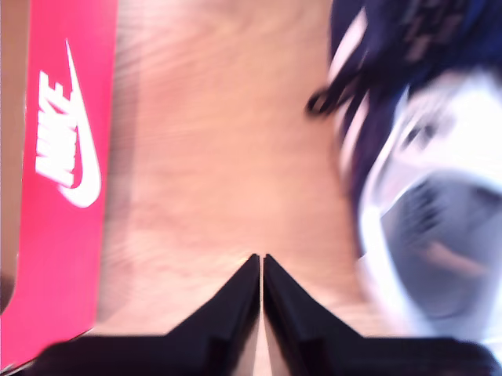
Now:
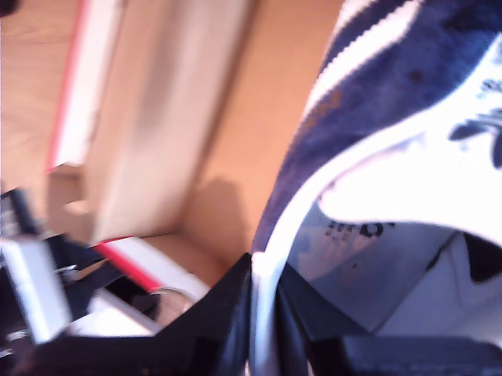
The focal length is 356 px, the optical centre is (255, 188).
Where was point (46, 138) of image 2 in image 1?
out of view
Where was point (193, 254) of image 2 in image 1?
out of view
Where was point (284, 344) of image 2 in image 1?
on the gripper
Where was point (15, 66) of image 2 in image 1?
out of view
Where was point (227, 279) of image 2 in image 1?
on the gripper
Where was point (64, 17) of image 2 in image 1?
out of view
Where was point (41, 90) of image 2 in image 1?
out of view
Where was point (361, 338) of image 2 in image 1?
on the gripper
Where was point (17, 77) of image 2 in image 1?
out of view
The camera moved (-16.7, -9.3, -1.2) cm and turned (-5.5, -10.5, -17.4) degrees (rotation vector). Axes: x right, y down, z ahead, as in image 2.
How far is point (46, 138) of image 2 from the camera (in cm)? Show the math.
Same point in image 1: out of view, so can't triangulate
Depth ≈ 53.4 cm
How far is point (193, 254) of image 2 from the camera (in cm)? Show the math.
Same point in image 1: out of view, so can't triangulate
Depth ≈ 39.4 cm
